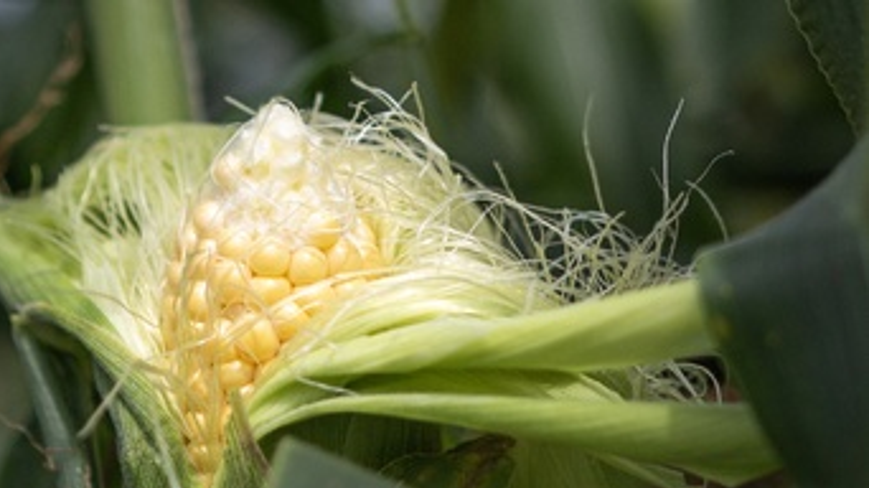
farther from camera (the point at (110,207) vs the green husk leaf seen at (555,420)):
point at (110,207)
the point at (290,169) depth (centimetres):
49.7
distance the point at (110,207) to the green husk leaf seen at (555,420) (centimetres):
17.8
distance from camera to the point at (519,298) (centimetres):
46.8
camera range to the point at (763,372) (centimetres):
35.7
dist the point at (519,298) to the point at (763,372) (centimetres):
11.6
